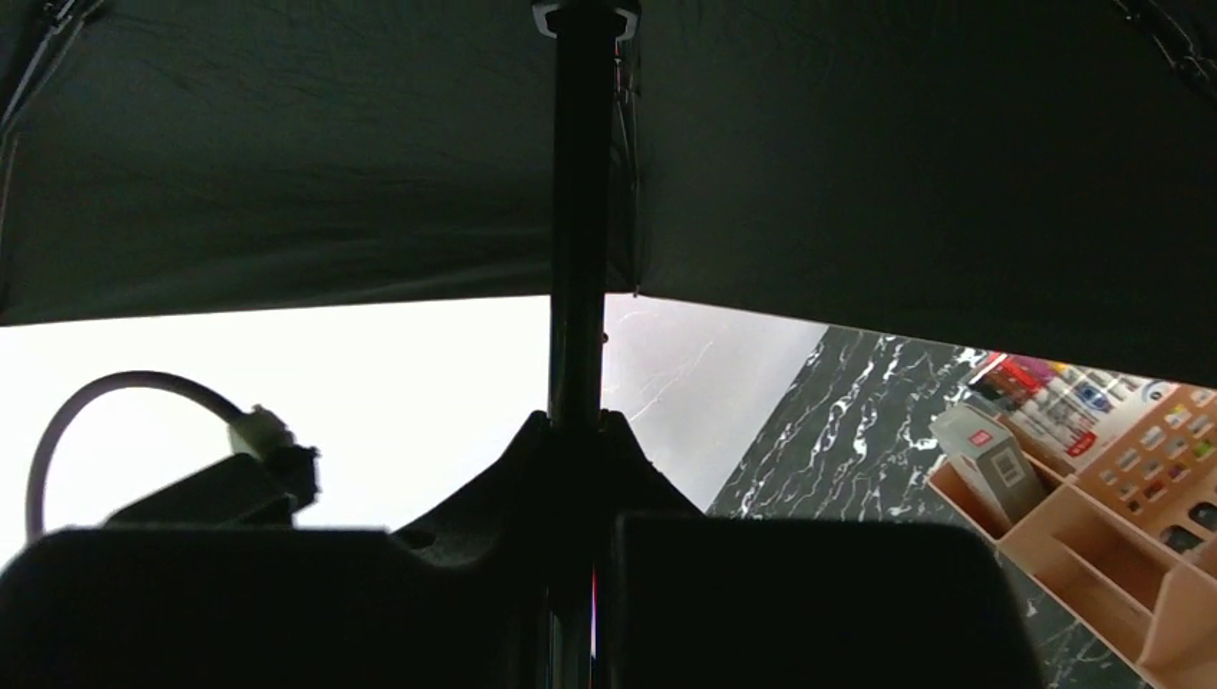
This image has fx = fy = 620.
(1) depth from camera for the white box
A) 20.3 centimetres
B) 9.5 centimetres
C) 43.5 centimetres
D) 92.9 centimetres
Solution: C
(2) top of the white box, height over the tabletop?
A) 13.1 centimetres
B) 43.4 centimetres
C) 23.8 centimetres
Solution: A
